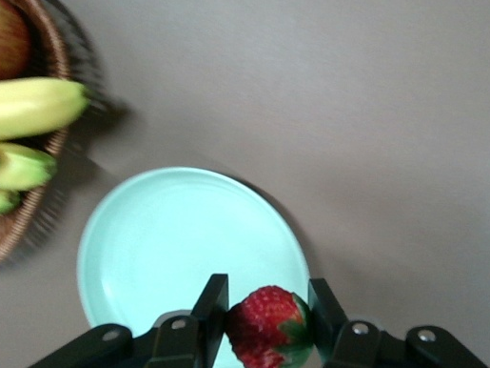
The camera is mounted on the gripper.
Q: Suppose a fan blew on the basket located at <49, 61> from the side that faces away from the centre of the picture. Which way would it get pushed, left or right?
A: right
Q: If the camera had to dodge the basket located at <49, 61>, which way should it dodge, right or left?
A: right
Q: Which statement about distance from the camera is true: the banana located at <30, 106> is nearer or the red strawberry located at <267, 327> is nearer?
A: the red strawberry is nearer
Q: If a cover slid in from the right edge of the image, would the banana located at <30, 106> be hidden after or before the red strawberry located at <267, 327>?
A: after
